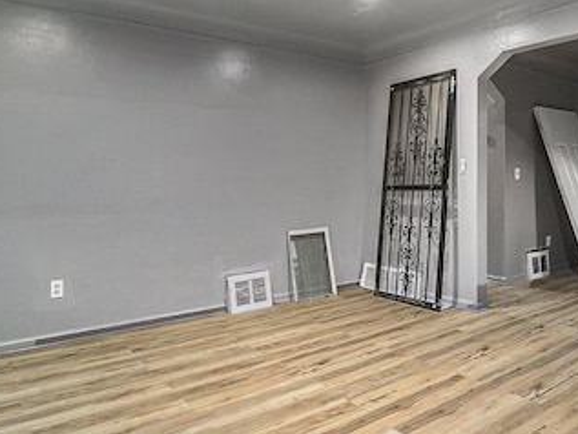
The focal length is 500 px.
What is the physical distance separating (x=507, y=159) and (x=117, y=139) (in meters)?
3.73

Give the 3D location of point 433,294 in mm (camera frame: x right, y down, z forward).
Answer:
(1299, 692, 4334)

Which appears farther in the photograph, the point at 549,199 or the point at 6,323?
the point at 549,199

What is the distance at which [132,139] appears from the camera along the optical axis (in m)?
4.22

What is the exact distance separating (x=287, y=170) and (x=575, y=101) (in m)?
3.87

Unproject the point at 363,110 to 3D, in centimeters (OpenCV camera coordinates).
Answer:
(82, -115, 524)

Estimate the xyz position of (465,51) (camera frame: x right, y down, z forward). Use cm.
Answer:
(154, -144, 404)

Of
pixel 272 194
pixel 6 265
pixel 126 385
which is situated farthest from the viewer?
pixel 272 194

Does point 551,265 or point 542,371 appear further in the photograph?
point 551,265

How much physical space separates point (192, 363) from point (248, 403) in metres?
0.77

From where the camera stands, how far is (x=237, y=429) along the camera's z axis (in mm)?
2486

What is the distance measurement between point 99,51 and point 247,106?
47.1 inches

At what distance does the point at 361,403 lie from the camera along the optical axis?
259 cm

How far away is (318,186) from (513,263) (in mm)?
2249

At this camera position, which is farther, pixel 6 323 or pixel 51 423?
pixel 6 323

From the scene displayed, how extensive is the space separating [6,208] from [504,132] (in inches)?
172

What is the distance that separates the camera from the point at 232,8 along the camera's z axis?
401 centimetres

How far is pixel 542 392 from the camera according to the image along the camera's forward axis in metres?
2.49

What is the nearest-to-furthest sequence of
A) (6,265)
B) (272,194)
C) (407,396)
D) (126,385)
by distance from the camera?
(407,396)
(126,385)
(6,265)
(272,194)

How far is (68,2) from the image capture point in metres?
3.91

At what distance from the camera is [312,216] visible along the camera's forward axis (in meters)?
5.02

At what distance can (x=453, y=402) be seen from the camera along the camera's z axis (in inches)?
98.4

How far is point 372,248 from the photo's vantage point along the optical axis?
17.1 ft
